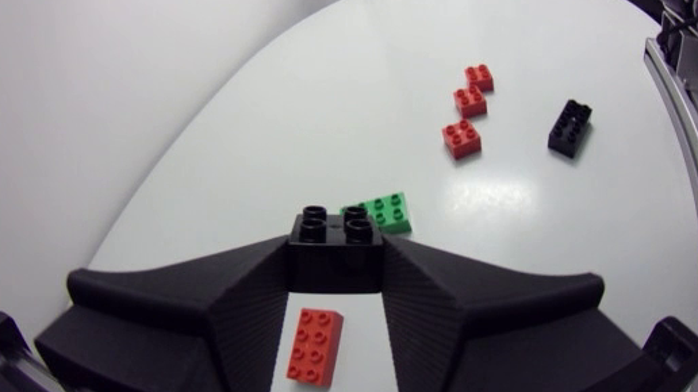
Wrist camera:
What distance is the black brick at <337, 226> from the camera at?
Approximately 4.5 in.
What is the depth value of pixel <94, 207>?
Approximately 18.6 in.
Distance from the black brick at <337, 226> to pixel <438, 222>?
Approximately 6.9 in.
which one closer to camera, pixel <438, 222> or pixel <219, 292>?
Pixel <219, 292>.
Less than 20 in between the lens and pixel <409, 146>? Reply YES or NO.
YES.
